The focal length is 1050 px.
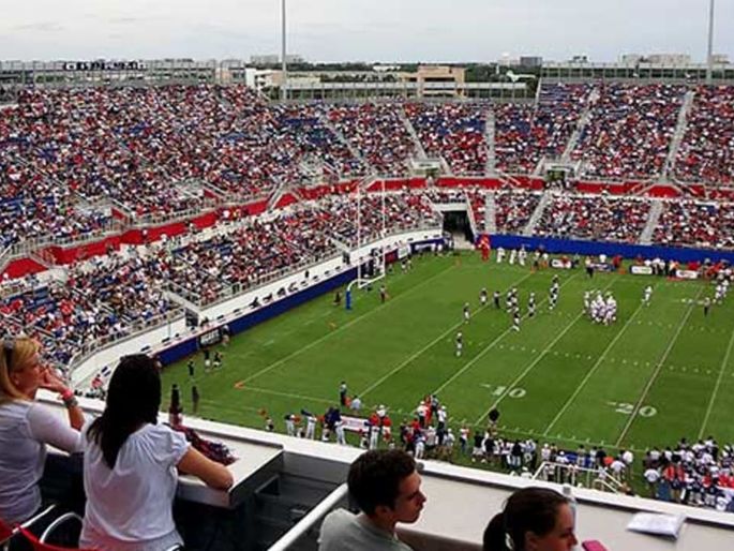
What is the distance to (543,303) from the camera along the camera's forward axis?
3478 centimetres

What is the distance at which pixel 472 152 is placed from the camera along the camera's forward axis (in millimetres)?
55289

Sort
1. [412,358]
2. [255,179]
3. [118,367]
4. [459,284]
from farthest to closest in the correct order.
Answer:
[255,179] > [459,284] > [412,358] > [118,367]

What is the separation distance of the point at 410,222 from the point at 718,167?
1545 centimetres

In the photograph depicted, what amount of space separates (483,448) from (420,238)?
82.1 ft

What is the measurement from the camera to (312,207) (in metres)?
45.2

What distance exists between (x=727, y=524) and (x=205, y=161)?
43.0 m

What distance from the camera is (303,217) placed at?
43.0 metres

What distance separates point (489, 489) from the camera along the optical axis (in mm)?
4153

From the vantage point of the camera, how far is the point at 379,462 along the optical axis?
10.5ft

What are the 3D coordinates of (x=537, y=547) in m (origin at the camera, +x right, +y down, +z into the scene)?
(0.50, 0.79, 3.04)

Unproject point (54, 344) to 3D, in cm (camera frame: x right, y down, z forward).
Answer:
(-752, 166, 2538)

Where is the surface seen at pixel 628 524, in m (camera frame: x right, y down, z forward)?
(0.98, 0.93, 3.91)

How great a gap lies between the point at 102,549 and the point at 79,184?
3500 centimetres

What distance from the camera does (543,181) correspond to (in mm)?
51891

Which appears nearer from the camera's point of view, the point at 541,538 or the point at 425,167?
the point at 541,538

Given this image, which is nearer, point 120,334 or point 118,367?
point 118,367

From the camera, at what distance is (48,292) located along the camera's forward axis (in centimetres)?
2841

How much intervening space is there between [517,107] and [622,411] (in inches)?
1506

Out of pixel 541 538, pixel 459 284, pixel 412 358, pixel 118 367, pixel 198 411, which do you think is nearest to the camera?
pixel 541 538

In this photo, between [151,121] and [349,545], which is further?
[151,121]

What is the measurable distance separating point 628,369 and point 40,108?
27962 millimetres

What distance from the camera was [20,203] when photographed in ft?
111
